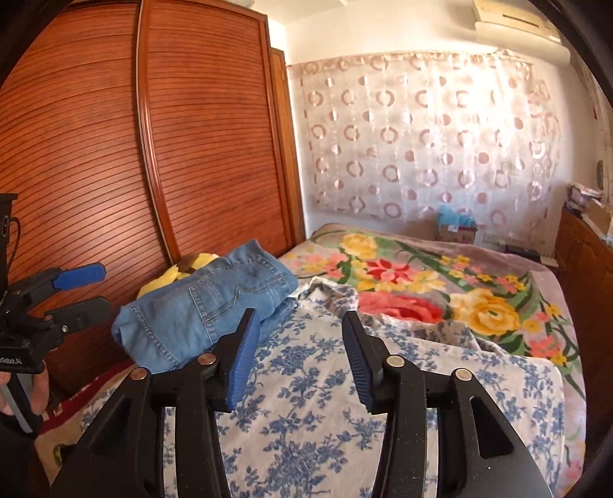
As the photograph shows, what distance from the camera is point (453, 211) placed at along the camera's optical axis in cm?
156.6

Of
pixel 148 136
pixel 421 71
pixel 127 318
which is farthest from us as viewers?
pixel 421 71

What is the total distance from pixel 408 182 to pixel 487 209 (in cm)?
69.4

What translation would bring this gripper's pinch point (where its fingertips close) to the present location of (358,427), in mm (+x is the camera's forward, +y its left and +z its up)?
(86, -68, -168)

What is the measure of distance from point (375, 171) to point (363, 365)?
1968mm

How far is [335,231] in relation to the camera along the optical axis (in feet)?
4.493

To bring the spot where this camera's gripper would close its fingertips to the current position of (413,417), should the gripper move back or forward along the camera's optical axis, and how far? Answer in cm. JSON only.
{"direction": "back", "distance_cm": 8.2}

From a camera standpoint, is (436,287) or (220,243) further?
(220,243)

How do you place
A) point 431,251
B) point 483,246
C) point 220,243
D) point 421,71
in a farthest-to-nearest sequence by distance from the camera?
point 483,246
point 421,71
point 431,251
point 220,243

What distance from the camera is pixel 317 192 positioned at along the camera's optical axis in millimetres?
2208

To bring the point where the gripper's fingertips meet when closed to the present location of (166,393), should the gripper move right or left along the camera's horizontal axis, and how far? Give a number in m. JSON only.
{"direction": "left", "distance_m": 0.047}

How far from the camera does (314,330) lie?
0.383 meters

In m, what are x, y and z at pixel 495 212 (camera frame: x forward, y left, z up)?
(1.337, -1.512, 0.319)

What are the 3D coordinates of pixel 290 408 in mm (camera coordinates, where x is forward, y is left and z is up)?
(252, 12, -196)

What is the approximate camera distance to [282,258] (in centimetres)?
112.9

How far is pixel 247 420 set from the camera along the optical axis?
9.30 inches

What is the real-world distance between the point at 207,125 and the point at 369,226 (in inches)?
64.30

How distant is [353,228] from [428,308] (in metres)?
0.739

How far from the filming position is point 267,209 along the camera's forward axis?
1185mm

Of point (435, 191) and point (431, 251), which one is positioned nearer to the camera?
point (431, 251)

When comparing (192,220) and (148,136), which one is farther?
(192,220)

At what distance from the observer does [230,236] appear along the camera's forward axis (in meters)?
1.011

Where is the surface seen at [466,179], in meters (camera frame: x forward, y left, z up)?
(1.409, -1.277, 0.572)

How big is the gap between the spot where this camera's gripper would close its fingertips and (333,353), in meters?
0.236

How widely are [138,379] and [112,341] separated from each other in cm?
86.5

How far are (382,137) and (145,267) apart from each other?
1.816 m

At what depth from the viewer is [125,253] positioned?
65.0cm
